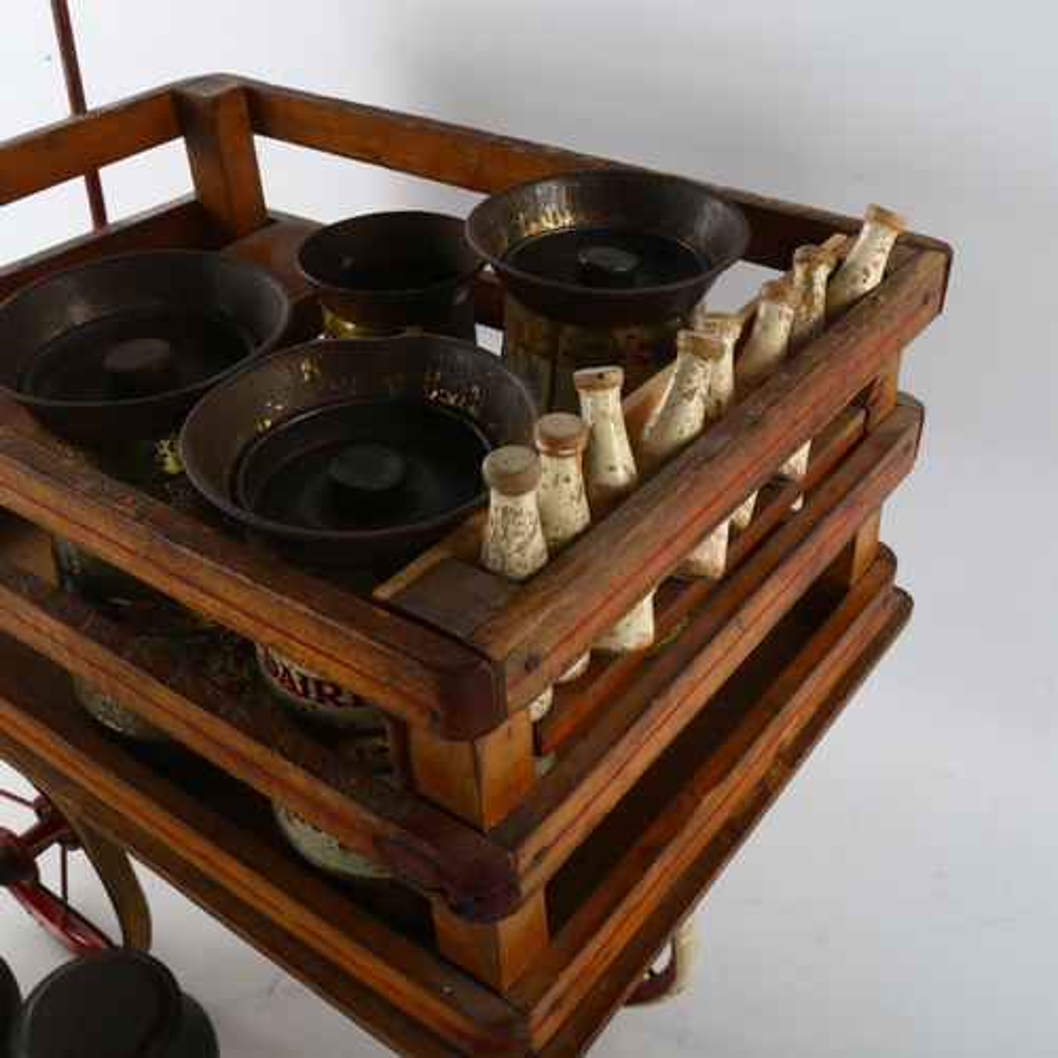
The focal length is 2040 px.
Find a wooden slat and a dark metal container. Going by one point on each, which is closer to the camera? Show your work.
Wooden slat: at (504, 163), depth ≈ 84.2 cm
Dark metal container: at (354, 496), depth ≈ 64.3 cm
Compare the depths: 64.3 < 84.2
Answer: dark metal container
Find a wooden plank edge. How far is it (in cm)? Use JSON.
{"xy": [699, 659], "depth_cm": 66.9}
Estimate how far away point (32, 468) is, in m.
0.641
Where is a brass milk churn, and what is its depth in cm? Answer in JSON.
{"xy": [604, 269], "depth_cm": 72.9}
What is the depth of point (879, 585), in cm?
81.8
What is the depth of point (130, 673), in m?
0.680
